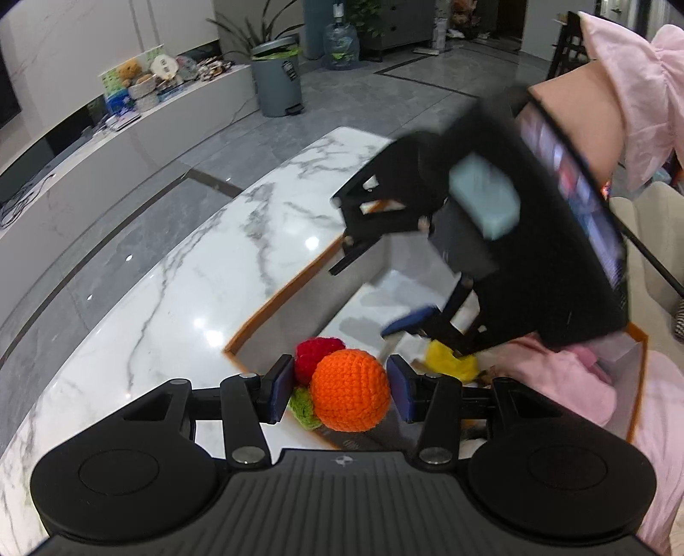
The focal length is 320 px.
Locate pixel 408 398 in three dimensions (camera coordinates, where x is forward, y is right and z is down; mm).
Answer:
(110, 24, 40)

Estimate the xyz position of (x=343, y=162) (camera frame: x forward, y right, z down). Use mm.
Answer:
(538, 0, -222)

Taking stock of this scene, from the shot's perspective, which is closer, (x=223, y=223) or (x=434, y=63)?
(x=223, y=223)

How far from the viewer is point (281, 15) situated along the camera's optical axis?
1429mm

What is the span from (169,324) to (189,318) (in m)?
0.029

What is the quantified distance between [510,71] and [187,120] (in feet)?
9.659

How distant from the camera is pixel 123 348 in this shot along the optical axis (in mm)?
337

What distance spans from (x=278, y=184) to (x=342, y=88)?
173.6cm

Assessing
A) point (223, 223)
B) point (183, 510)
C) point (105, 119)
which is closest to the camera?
point (183, 510)

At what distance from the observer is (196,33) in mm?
1226

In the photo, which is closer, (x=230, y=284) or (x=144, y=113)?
(x=230, y=284)

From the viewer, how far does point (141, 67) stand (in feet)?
3.536

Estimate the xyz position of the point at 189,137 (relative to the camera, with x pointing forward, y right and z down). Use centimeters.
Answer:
(140.1, -80.2, -78.1)

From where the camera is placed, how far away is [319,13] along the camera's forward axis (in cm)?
171.5

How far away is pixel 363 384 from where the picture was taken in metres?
0.135

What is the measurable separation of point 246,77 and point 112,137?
81.1 centimetres

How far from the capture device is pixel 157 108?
1169 mm

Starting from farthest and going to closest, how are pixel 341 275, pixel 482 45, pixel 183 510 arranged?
pixel 482 45, pixel 341 275, pixel 183 510

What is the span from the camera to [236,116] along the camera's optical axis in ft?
5.100

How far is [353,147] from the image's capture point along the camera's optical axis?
56.8cm

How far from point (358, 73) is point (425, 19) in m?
1.216

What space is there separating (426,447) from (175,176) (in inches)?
62.74

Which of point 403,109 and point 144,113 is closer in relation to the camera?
point 144,113
